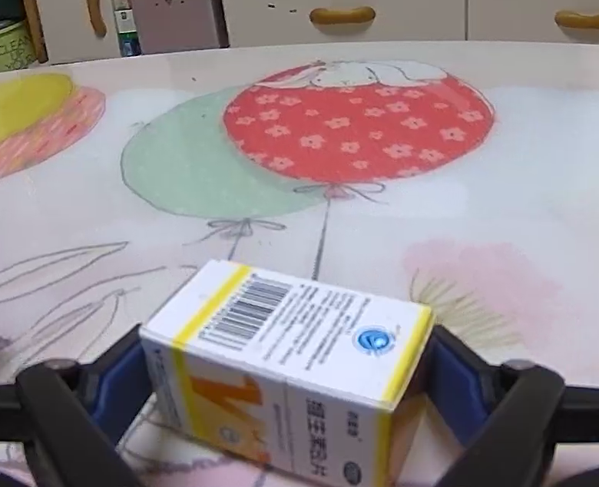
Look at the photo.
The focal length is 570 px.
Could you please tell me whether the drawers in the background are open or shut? The drawers in the background appear to be shut.
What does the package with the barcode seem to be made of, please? Thin printed cardboard
Estimate the distance from the camera to point [593, 28]. (in centimetres) Tell me briefly. Around 106.7 centimetres.
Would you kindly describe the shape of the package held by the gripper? It is a rectangular box shape.
Please report the distance between the lens and the white-and-yellow medicine box at [289, 369]. (in centimetres) Tell me briefly. Roughly 10.7 centimetres from the viewpoint.
Along the viewing direction, how far away is point [377, 233] in centimetres? Tell me briefly. It's 21.5 centimetres away.
